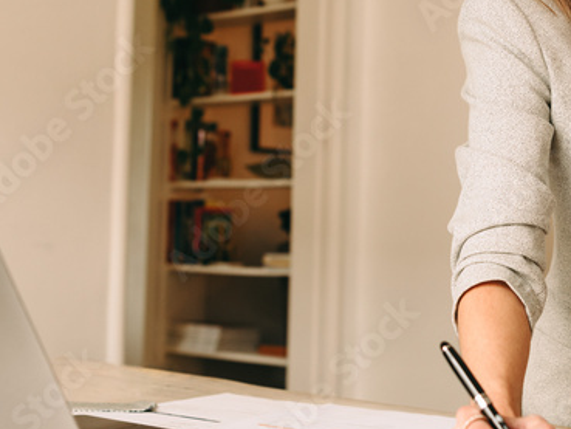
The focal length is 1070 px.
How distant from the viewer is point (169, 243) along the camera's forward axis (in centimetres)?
552

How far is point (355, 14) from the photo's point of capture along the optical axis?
4.22 metres

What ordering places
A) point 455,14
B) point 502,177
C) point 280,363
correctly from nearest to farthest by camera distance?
point 502,177 < point 455,14 < point 280,363

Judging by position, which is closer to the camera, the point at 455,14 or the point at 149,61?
the point at 455,14

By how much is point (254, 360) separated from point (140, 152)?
129 centimetres

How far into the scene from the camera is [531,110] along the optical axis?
1219mm

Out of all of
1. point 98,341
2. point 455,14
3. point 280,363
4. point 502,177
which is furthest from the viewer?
point 280,363

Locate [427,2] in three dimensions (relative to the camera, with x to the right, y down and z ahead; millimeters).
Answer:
(543, -808, 4015)

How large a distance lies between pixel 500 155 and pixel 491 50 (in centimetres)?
16

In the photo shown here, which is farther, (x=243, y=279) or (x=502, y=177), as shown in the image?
(x=243, y=279)

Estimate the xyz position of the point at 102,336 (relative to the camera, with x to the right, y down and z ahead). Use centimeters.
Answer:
(-54, 37, 332)

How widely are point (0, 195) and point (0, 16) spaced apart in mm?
495

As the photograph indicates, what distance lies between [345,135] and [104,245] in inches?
48.9

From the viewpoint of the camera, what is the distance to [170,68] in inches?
218

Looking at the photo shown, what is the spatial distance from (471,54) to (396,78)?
287 centimetres

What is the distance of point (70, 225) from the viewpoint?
3237 mm

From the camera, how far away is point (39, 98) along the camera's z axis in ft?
10.3

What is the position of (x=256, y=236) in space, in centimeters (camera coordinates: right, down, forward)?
(-14, 10, 529)

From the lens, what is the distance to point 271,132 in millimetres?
5284

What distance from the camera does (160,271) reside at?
5.49 metres

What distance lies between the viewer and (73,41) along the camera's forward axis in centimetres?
324

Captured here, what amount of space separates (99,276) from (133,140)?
2.29 meters

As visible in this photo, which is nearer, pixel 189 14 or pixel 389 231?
pixel 389 231
